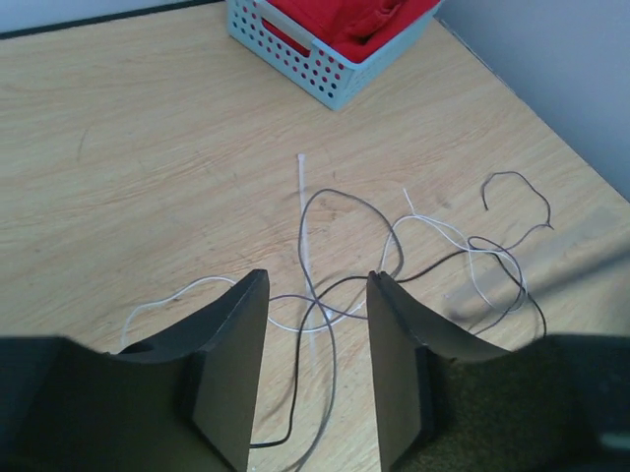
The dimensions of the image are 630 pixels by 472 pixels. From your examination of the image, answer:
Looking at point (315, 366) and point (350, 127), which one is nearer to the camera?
point (315, 366)

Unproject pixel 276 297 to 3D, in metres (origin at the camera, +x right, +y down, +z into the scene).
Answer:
(-0.038, 0.058, 0.371)

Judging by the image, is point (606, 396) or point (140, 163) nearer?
point (606, 396)

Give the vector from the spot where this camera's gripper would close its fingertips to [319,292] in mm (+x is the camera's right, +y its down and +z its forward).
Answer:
(10, 38, 238)

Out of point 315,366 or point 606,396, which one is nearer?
point 606,396

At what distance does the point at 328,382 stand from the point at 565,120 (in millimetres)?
640

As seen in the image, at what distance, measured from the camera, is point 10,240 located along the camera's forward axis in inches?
12.98

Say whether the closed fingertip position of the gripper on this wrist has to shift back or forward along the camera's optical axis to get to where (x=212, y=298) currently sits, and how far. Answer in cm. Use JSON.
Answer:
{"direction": "forward", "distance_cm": 20.5}

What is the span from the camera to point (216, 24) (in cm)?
53.0

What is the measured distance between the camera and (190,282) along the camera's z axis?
35.6 cm

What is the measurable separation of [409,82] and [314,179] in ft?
0.861

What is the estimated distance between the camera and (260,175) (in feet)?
1.423

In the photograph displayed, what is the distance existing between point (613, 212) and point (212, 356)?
2.270 feet

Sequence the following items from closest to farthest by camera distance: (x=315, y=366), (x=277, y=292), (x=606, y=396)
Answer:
(x=606, y=396) < (x=315, y=366) < (x=277, y=292)

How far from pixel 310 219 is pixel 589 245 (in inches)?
15.70

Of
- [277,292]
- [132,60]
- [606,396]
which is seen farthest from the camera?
[132,60]

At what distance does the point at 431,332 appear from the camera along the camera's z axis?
0.276 ft

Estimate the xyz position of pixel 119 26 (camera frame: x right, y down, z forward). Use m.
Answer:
(-0.246, -0.265, 0.479)

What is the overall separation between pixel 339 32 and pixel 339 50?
1.65 inches

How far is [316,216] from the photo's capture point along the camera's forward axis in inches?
16.85

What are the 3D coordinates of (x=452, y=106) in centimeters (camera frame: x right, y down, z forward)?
(21.0, -20.0, 58.9)

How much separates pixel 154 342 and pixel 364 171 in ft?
1.393

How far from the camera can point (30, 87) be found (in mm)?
405

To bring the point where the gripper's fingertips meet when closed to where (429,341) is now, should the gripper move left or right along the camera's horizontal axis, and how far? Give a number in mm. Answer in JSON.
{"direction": "right", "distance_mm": 29}

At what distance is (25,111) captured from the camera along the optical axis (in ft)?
1.279

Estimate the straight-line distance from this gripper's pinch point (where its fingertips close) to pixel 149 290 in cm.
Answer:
24.2

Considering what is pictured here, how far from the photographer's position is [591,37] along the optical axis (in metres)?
0.598
